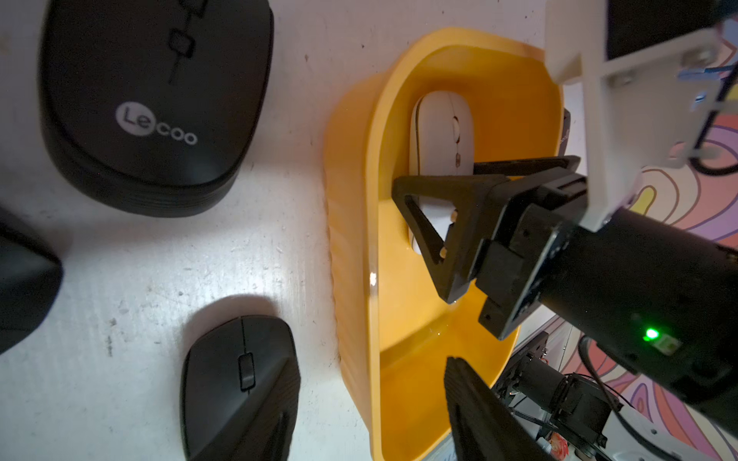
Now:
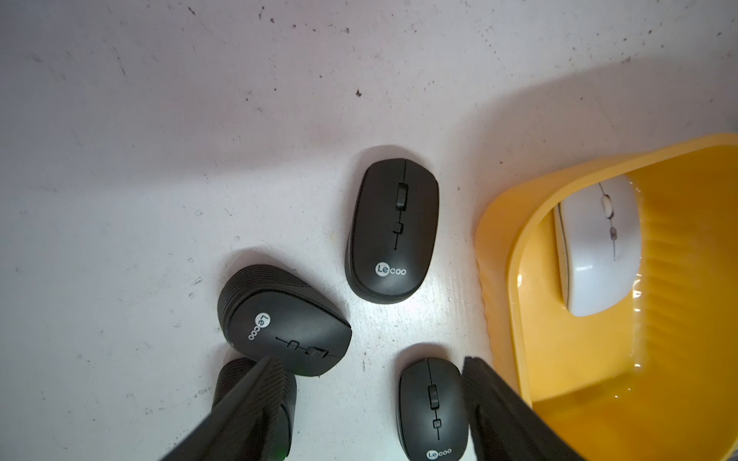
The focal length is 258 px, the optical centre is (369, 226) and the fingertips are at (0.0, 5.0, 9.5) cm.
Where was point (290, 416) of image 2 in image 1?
out of view
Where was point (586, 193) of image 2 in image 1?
[439, 104]
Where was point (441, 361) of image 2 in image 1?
[265, 319]
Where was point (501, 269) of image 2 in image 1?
[357, 163]
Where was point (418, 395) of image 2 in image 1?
[220, 374]
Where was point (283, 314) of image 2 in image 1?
out of view
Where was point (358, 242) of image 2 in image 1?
[62, 35]
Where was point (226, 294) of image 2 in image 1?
out of view
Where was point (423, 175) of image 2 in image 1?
out of view
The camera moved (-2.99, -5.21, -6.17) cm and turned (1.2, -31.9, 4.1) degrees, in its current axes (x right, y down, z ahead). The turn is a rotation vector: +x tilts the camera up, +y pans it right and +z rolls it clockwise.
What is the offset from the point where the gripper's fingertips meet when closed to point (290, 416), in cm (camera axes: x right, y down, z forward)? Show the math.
Match in image 1: out of view, so can't triangulate
Estimated depth ≈ 19.7 cm
Right of the camera ≈ -6.1 cm
Down from the camera ≈ 13.6 cm
Offset = (right, down, depth) − fingertips = (-6.1, 13.6, 19.7) − (0.0, 5.0, 9.5) = (-6.1, 8.6, 10.2) cm
If I closed now, would that point be between the fingertips? no
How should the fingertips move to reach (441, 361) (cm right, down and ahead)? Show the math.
Match in image 1: (265, 319)
Lens distortion: small, but non-square pixels can throw off triangulation
Estimated depth ≈ 21.0 cm
Right of the camera ≈ 5.9 cm
Down from the camera ≈ 10.3 cm
Offset = (right, down, depth) − fingertips = (5.9, 10.3, 21.0) − (0.0, 5.0, 9.5) = (5.9, 5.3, 11.5) cm
If I closed now, would that point be between the fingertips? no
